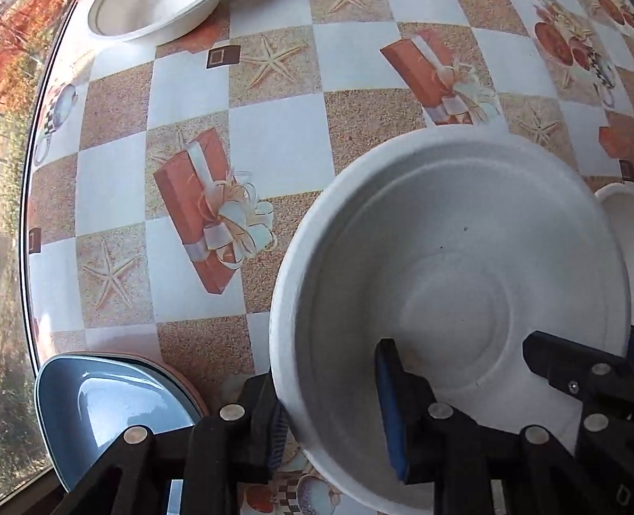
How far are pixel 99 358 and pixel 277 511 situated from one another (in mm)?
159

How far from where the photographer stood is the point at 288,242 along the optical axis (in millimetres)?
194

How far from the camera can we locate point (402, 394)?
0.294 feet

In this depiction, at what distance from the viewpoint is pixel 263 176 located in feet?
0.648

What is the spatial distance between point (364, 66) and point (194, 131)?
0.125 metres

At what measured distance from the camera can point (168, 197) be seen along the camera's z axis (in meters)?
0.198

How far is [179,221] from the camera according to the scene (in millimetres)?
198

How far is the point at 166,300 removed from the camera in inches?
7.62

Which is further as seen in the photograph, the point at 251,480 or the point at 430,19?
the point at 430,19

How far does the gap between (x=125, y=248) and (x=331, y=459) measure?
0.608ft

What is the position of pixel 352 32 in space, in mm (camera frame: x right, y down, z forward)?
(23, -168, 201)

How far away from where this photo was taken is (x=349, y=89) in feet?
0.652

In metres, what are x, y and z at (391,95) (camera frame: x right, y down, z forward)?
(0.049, -0.110, 0.198)

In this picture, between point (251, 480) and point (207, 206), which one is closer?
point (251, 480)

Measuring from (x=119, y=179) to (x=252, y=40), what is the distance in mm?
140

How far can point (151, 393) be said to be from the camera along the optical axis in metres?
0.168

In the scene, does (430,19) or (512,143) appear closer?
(512,143)

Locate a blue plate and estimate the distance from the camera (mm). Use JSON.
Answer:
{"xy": [99, 409], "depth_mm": 177}

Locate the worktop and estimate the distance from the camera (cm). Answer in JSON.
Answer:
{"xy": [269, 129], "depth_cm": 19.9}
